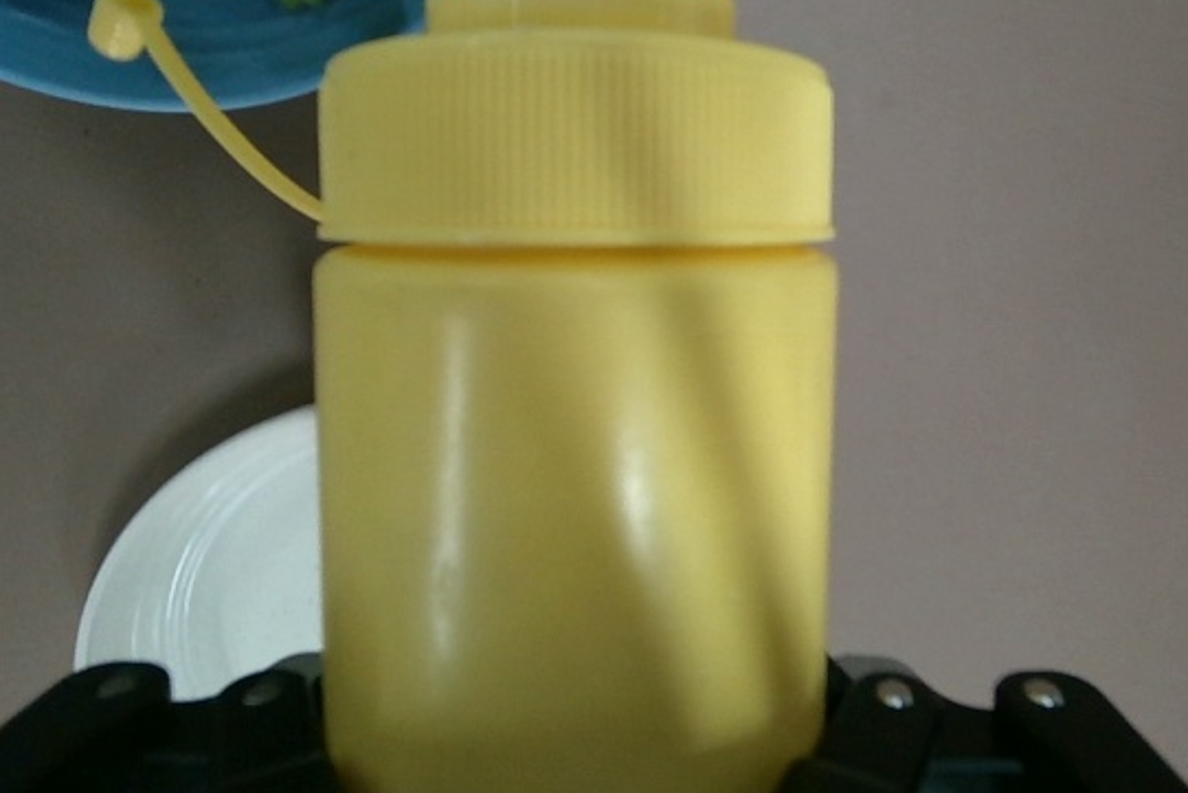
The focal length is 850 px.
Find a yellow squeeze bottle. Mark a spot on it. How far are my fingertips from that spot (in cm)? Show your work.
Where the fingertips would meet: at (617, 603), depth ≈ 16.4 cm
Yellow squeeze bottle: at (576, 295), depth ≈ 7.7 cm
Forward = object depth − fingertip depth = 7.7 − 16.4 = -8.7 cm
Right of the fingertips ≈ 0.2 cm
Down from the fingertips ≈ -6.0 cm
Total distance = √(forward² + right² + down²) = √((-8.7)² + 0.2² + (-6.0)²) = 10.6 cm
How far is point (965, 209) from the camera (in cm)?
28.1
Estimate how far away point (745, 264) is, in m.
0.084
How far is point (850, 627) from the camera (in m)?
0.323
